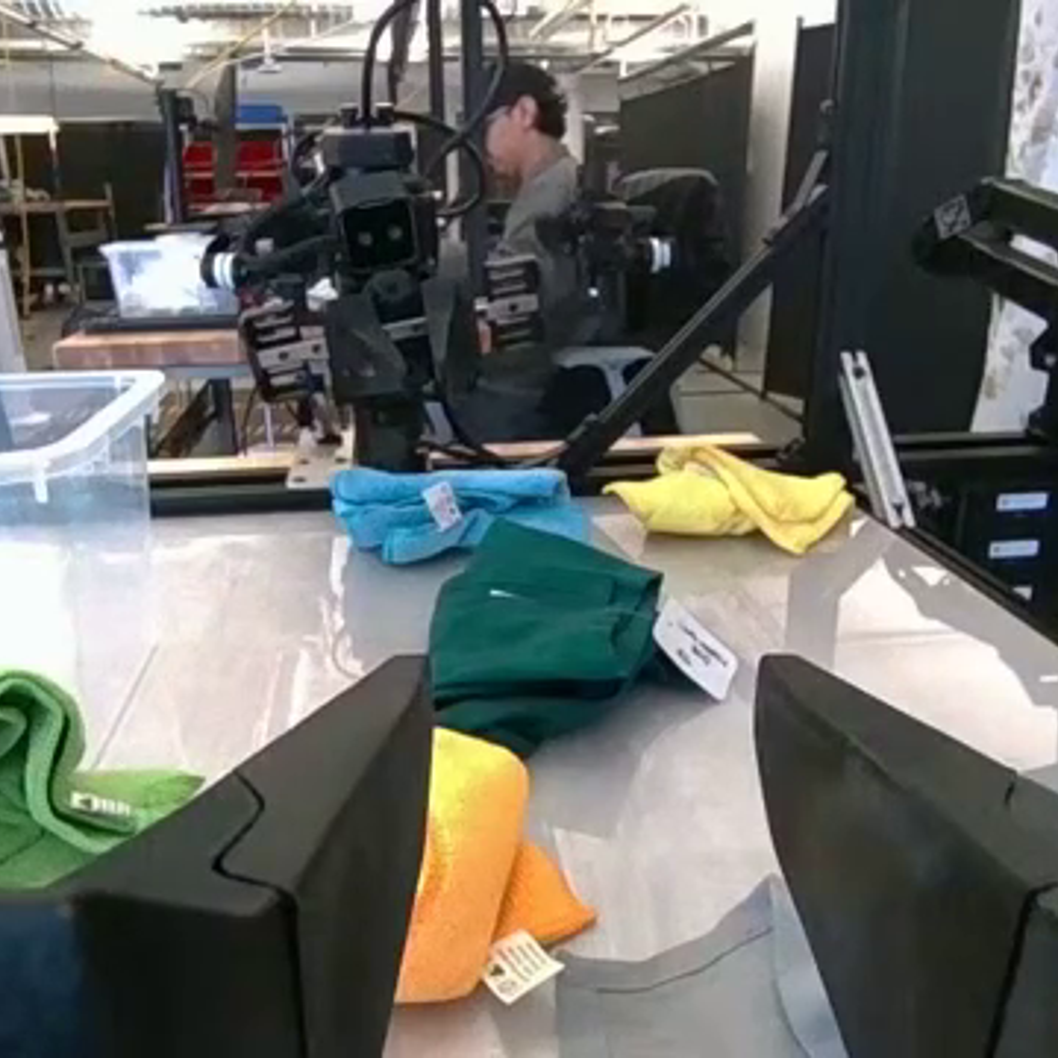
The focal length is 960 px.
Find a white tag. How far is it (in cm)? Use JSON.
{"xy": [697, 650], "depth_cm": 48.6}
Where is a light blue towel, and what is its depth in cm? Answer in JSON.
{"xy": [383, 512], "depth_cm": 64.0}
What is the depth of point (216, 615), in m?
0.581
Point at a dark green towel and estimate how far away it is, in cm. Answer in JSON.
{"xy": [548, 606], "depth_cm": 49.0}
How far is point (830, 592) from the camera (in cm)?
59.5
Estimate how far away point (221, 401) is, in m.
2.382
